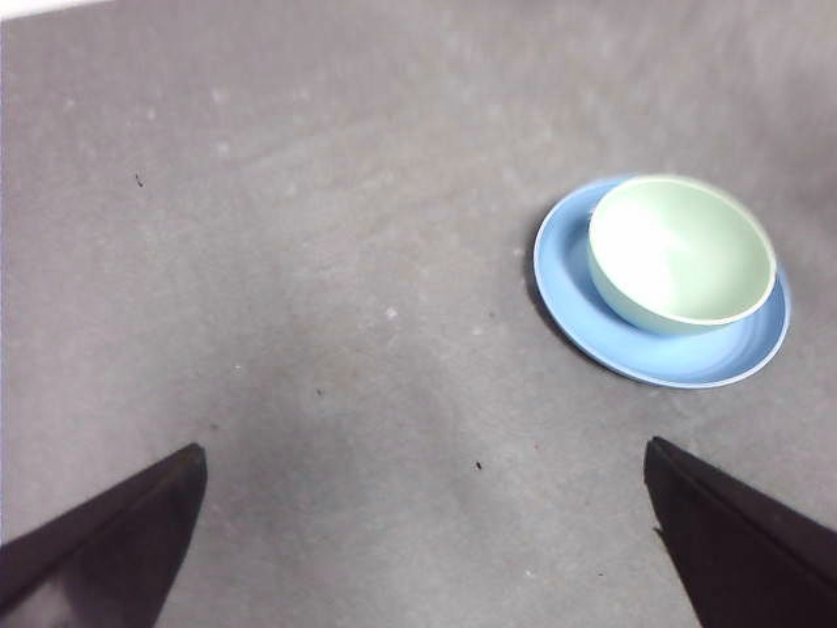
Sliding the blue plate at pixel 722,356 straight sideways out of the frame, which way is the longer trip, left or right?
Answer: left
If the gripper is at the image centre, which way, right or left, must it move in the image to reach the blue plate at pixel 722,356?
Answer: right
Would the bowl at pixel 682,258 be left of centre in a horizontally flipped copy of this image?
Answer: yes
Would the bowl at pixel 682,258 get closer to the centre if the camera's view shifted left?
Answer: no
